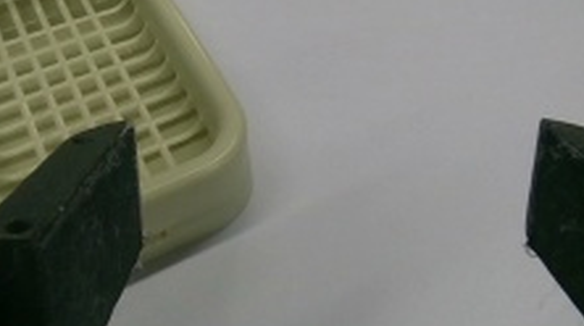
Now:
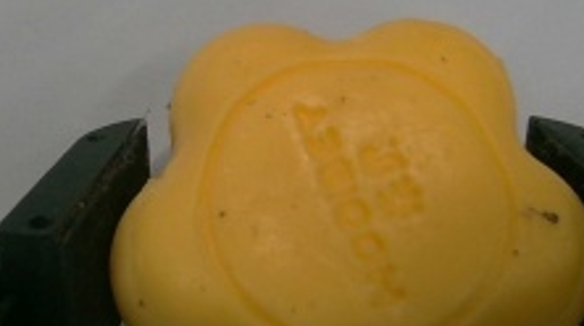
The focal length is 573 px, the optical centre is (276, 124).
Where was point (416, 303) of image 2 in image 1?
out of view
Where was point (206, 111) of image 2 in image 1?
out of view
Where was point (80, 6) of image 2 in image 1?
out of view
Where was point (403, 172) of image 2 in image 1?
out of view
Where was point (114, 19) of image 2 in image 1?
out of view
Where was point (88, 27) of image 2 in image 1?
out of view
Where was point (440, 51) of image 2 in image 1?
out of view
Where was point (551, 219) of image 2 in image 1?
out of view
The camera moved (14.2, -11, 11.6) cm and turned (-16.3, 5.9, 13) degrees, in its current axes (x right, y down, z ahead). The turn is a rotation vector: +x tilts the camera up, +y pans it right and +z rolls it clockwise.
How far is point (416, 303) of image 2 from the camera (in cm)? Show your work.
Match in image 1: out of view, so can't triangulate
Depth by eye ≈ 6.1 cm
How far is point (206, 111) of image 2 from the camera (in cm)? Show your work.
Match in image 1: out of view, so can't triangulate
Depth by eye ≈ 7.2 cm
